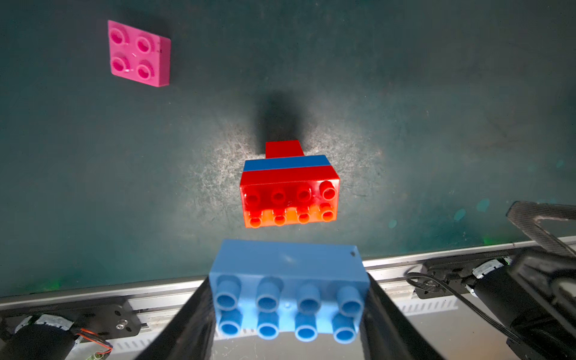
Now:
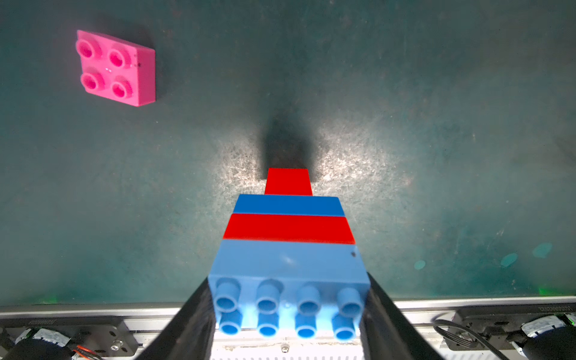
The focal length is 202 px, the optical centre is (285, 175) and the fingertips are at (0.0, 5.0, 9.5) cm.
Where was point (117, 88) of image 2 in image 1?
[141, 70]
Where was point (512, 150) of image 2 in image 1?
[456, 123]
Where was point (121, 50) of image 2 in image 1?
[147, 38]
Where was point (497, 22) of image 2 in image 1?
[439, 23]
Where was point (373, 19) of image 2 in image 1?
[349, 18]
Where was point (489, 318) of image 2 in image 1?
[448, 266]
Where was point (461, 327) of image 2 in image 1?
[427, 276]
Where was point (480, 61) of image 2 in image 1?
[429, 52]
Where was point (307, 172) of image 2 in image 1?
[299, 144]
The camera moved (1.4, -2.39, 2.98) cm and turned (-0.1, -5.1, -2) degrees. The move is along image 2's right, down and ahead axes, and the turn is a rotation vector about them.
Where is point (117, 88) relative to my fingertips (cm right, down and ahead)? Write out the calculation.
Same point in image 1: (141, 70)
Lens distortion: small
Corrected for the turn = (141, 70) rotated by (0.1, 5.1, 2) degrees = (170, 71)
Shift in x = 170 - 117 = 53 px
Pixels from centre = 170 - 285 = -115 px
Depth = (focal length * move right - pixels from centre * move ahead) / shift = (202 * 1.4 - (-115) * 2.98) / 53 = (282.8 - (-342.7)) / 53 = 625.5 / 53 = 11.8 cm
Right of the camera: about -9.9 cm
Down from the camera: about -4.8 cm
Offset = (right, down, depth) - fingertips = (-9.9, -4.8, 11.8) - (0.0, 5.0, 9.5) = (-9.9, -9.8, 2.3) cm
Between the fingers? no
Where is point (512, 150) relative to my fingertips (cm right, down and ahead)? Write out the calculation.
Same point in image 1: (456, 123)
Lens distortion: small, but non-square pixels can throw off triangulation
Depth by eye: about 14.9 cm
Right of the camera = (x - centre x) * depth / focal length = (512 - 285) * 14.9 / 202 = 16.7 cm
Down from the camera = (y - centre y) * depth / focal length = (150 - 175) * 14.9 / 202 = -1.8 cm
Offset = (right, down, depth) - fingertips = (16.7, -1.8, 14.9) - (0.0, 5.0, 9.5) = (16.7, -6.8, 5.4) cm
Between the fingers? no
